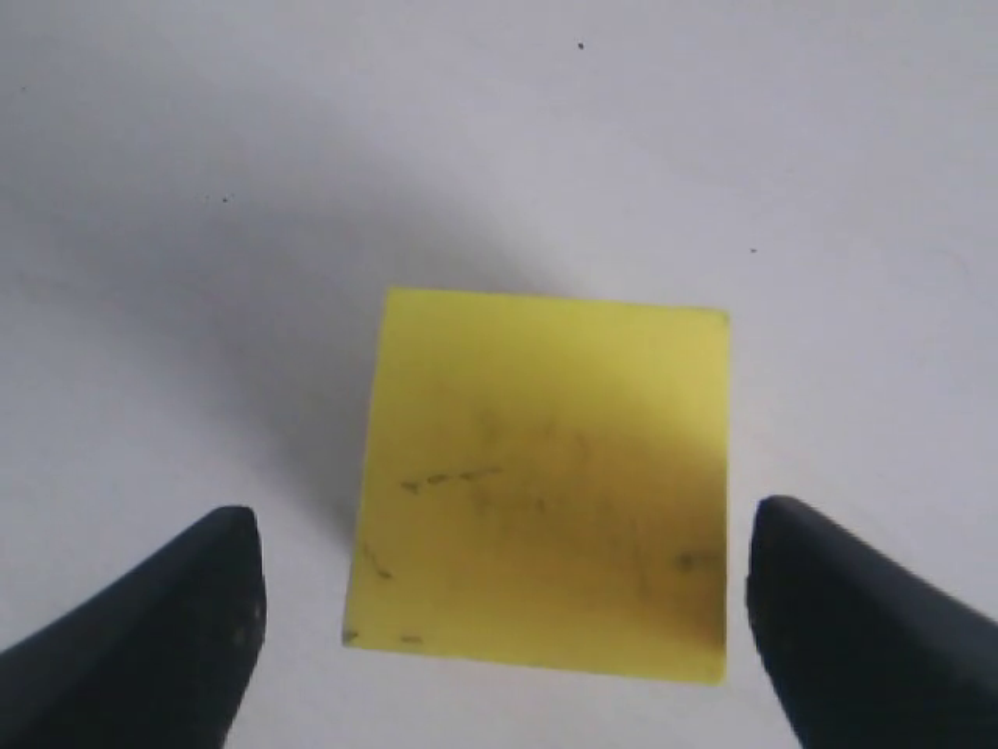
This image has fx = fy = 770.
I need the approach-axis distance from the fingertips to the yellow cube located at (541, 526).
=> Approx. 0.5 cm.
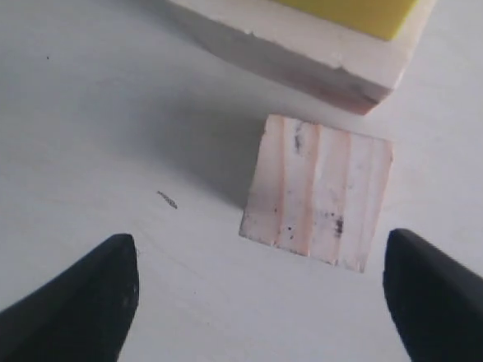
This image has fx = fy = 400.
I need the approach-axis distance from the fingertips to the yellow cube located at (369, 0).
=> Approx. 0.5 cm.
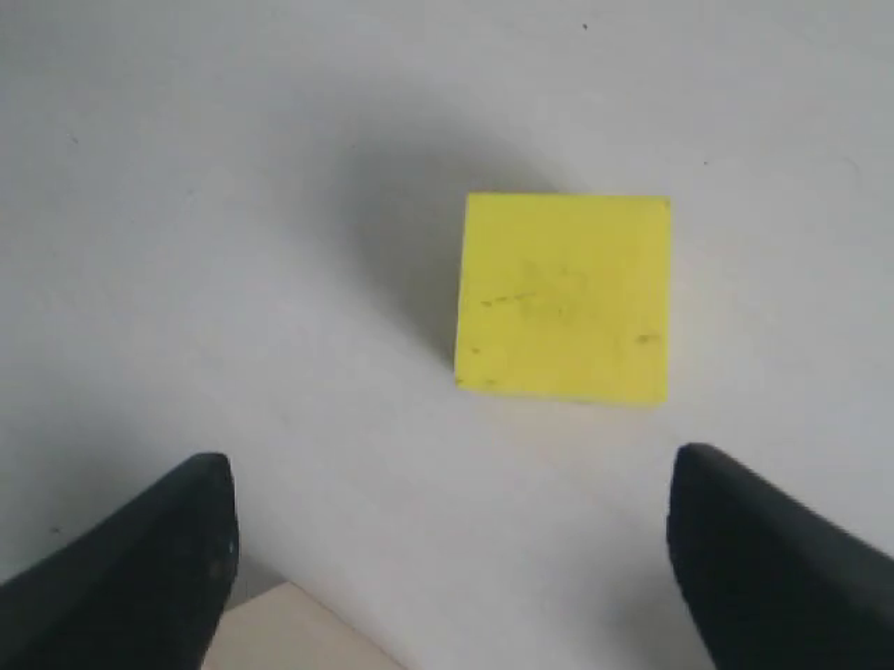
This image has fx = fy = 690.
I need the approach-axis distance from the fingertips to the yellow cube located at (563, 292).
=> Approx. 8.9 cm.
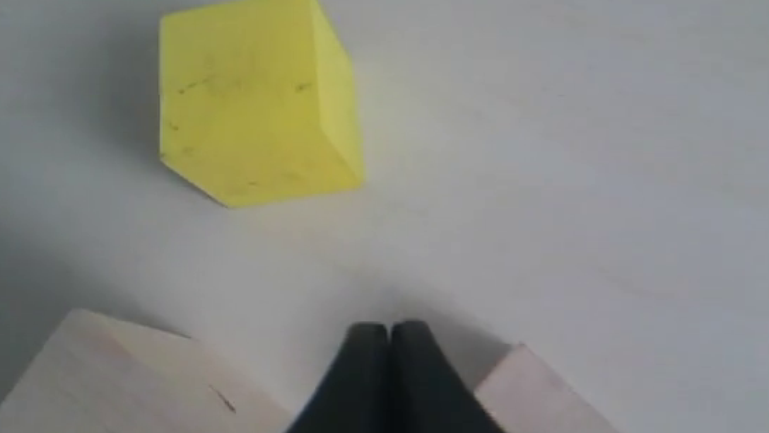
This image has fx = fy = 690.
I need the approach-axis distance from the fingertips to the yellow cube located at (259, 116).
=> Approx. 13.3 cm.
